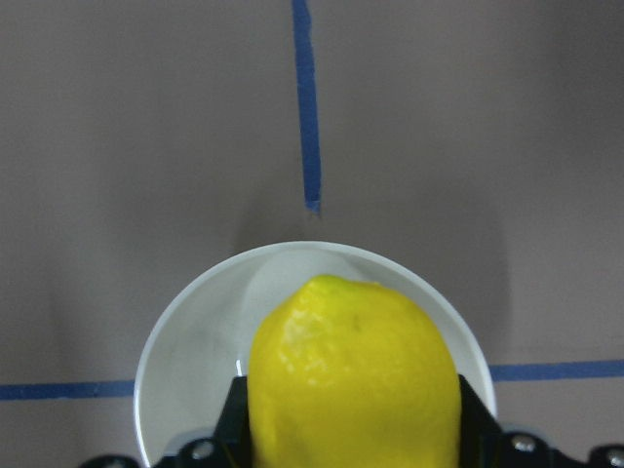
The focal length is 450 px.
**Question:** how far away is point 329,324 from the camera in this shot
(A) 13.8 cm
(B) 24.2 cm
(C) 7.9 cm
(D) 4.5 cm
**Answer:** (A)

**Question:** Now find how far point 329,324 is from point 472,340.
(A) 4.2 cm
(B) 8.6 cm
(C) 17.6 cm
(D) 36.3 cm
**Answer:** (B)

**Question:** What's the length of the vector from point 170,213 to point 2,295?
(A) 11.5 cm
(B) 25.2 cm
(C) 55.1 cm
(D) 120.5 cm
**Answer:** (A)

**Question:** camera distance: point 12,125 less than point 472,340?
(A) Yes
(B) No
**Answer:** (B)

**Question:** What distance is point 360,82 from the camera at?
(A) 12.1 cm
(B) 92.6 cm
(C) 23.8 cm
(D) 46.9 cm
**Answer:** (C)

**Question:** Quick one: point 575,19 nearer the lens than point 2,295?
(A) Yes
(B) No
**Answer:** (A)

**Question:** What's the camera's distance to point 170,213?
(A) 41.6 cm
(B) 112.2 cm
(C) 25.3 cm
(D) 68.3 cm
**Answer:** (C)

**Question:** How much distance lies between point 360,82 and point 12,125, point to point?
(A) 9.0 cm
(B) 4.2 cm
(C) 19.5 cm
**Answer:** (C)

